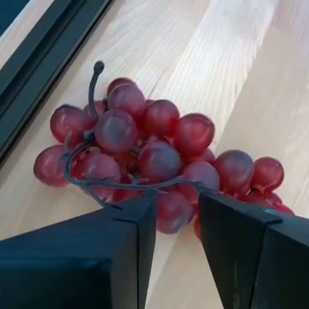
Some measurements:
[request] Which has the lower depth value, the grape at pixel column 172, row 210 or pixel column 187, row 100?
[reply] The grape at pixel column 172, row 210.
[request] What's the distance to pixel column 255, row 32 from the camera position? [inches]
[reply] The depth is 8 inches.
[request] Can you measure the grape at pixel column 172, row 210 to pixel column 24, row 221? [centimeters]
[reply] Estimated: 7 centimeters.
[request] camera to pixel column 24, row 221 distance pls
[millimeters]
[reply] 136 millimeters, roughly.
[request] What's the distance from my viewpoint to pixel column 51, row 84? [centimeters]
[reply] Estimated at 15 centimeters.
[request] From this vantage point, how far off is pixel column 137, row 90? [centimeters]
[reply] It's roughly 14 centimeters from the lens.
